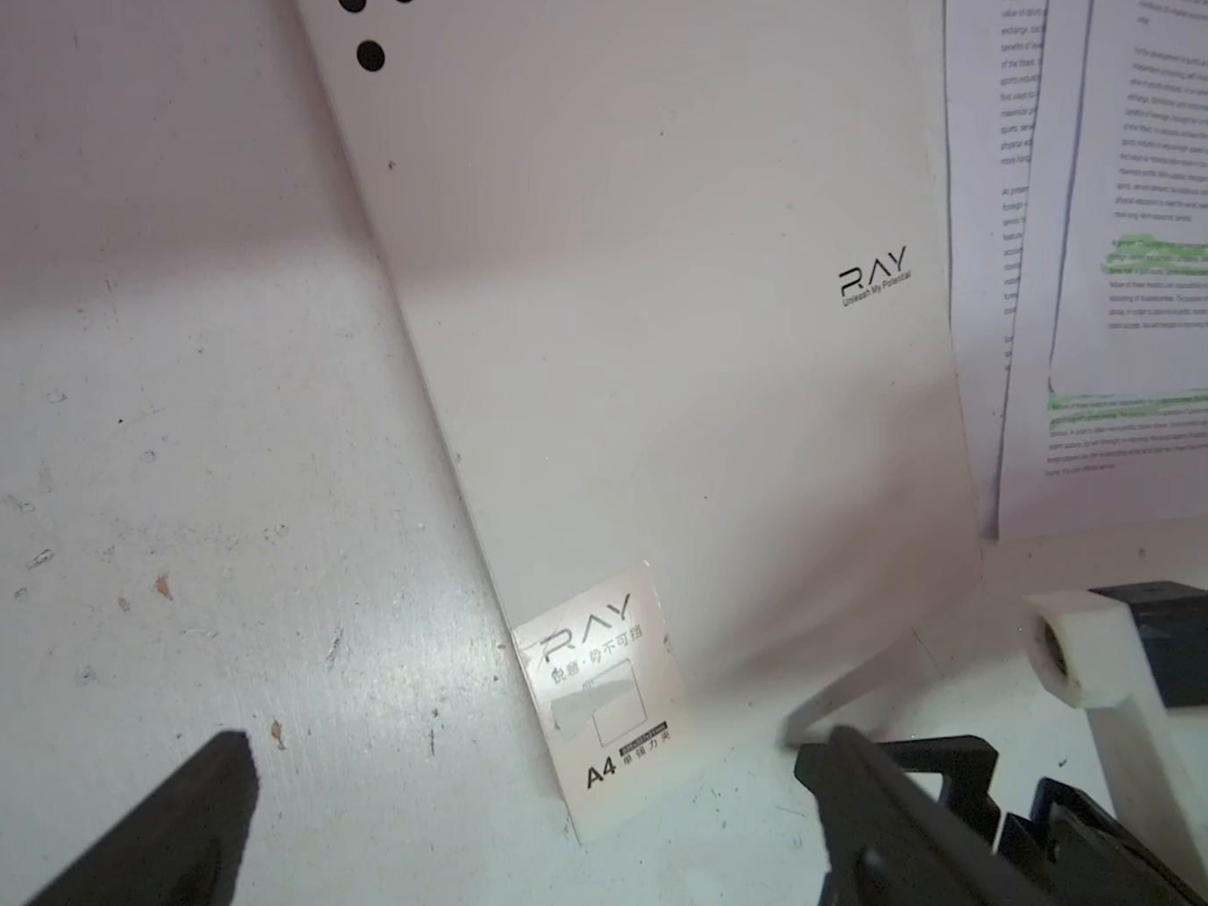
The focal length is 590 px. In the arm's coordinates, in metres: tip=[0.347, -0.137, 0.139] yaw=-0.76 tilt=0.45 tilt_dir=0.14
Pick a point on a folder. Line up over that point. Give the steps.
Folder: pixel (636, 326)
Spot straight below the gripper: (418, 543)
Offset right in the image ≈ 0.084 m
Offset up in the image ≈ 0.073 m
Image right, in the arm's axes = (cos(yaw), sin(yaw)) = (cos(-0.76), sin(-0.76)) = (0.725, -0.689)
Image up, in the arm's axes = (-sin(yaw), cos(yaw)) = (0.689, 0.725)
Move = offset right * image right + offset up * image up = 0.084 * (0.725, -0.689) + 0.073 * (0.689, 0.725) = (0.111, -0.005) m
Goal = tip + move = (0.347, -0.137) + (0.111, -0.005) = (0.458, -0.142) m
Distance to move = sqrt(0.111^2 + (-0.005)^2) = 0.111 m
Already lined up (within 0.02 m)? 0.111 >= 0.02, so no
